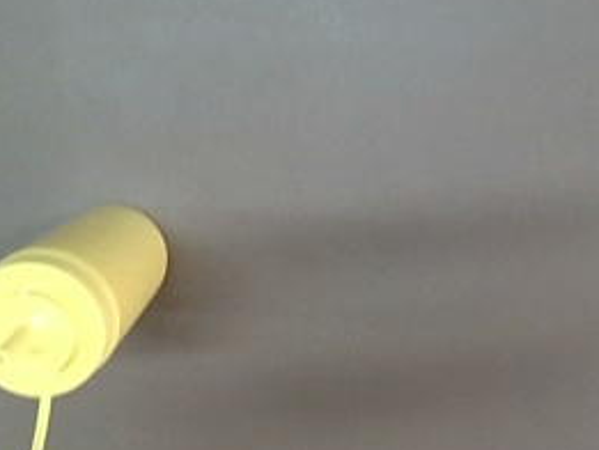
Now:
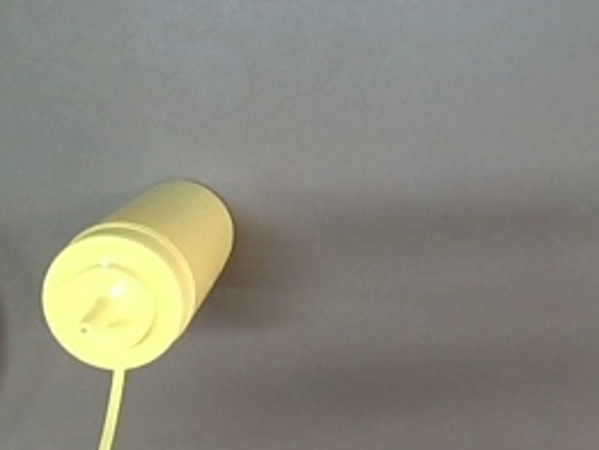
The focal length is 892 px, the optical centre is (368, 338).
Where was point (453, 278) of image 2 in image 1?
[388, 295]
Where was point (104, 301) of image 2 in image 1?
[23, 329]
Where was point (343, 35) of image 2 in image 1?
[269, 56]
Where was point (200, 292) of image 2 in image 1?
[128, 316]
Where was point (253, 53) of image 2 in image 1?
[181, 76]
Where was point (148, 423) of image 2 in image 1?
[88, 448]
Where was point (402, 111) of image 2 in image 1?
[331, 130]
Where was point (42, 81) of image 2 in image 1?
out of view
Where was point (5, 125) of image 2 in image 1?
out of view
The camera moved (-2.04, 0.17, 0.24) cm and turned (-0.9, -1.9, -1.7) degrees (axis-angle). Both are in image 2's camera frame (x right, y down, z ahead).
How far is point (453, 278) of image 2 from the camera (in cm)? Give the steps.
In image 1: (388, 295)
Lens distortion: small
Without the rotation = (388, 295) rotated by (0.9, 1.9, 1.7) degrees = (419, 282)
Parallax in x = 419 − 453 = -34 px
Pixels from centre = 419 − 368 = 51 px
Depth = (focal length × move right − pixels from centre × move ahead) / parallax = (892 × (-2.04) − 51 × 0.24) / (-34) = (-1819.68 − 12.24) / (-34) = -1831.92 / (-34) = 53.9 cm
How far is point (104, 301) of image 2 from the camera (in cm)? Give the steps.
In image 1: (23, 329)
Lens distortion: small
Without the rotation = (23, 329) rotated by (0.9, 1.9, 1.7) degrees = (57, 306)
Parallax in x = 57 − 104 = -47 px
Pixels from centre = 57 − 368 = -311 px
Depth = (focal length × move right − pixels from centre × move ahead) / parallax = (892 × (-2.04) − (-311) × 0.24) / (-47) = (-1819.68 − (-74.64)) / (-47) = -1745.04 / (-47) = 37.1 cm
